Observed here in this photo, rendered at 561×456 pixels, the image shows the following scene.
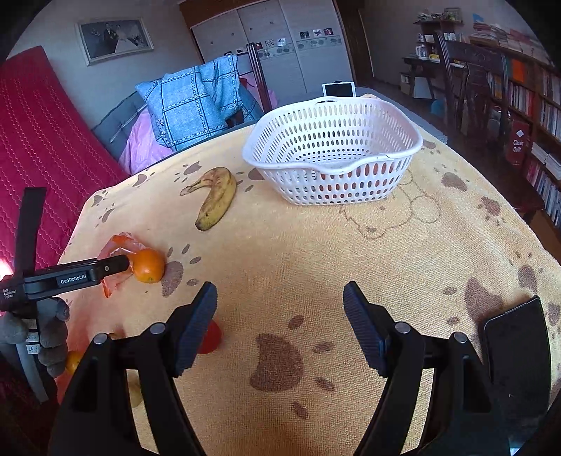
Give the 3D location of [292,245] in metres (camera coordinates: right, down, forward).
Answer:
(0.013, 0.014, 0.197)

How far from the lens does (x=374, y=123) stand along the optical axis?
238 millimetres

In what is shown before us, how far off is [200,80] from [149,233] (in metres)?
0.59

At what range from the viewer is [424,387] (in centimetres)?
8.6

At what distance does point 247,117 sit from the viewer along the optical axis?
2.586ft

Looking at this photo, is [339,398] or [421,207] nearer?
[339,398]

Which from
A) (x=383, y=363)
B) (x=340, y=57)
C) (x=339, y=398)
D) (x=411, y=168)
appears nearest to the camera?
(x=383, y=363)

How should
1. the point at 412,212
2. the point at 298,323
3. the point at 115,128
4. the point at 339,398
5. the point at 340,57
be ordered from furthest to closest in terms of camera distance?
1. the point at 340,57
2. the point at 115,128
3. the point at 412,212
4. the point at 298,323
5. the point at 339,398

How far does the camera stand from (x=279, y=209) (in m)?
0.23

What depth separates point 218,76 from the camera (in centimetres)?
61.4

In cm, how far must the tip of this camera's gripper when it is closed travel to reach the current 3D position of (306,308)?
3.8

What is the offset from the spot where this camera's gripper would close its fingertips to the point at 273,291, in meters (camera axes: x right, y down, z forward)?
(-0.005, 0.013, 0.042)

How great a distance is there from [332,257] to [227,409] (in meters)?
0.15

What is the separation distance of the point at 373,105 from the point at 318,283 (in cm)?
23.1

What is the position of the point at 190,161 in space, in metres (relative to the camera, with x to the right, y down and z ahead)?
(-0.178, -0.141, 0.402)

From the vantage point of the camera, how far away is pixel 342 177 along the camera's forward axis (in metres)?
0.16

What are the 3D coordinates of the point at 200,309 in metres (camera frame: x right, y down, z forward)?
(-0.036, 0.037, 0.091)

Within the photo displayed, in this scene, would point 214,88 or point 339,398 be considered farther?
point 214,88

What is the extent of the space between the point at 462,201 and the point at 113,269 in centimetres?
37.6

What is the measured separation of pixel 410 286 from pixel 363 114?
0.732 ft

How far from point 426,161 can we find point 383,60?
449.3 centimetres

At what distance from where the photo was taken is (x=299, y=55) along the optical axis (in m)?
2.62

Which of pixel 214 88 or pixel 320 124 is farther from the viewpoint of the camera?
pixel 214 88

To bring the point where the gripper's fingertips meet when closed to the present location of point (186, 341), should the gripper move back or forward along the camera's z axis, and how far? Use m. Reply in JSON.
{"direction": "back", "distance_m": 0.056}

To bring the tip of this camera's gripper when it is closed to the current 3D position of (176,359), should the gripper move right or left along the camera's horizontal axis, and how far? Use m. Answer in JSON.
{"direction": "left", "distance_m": 0.038}

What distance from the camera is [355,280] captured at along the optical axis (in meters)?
0.16

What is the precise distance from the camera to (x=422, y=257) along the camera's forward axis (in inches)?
5.90
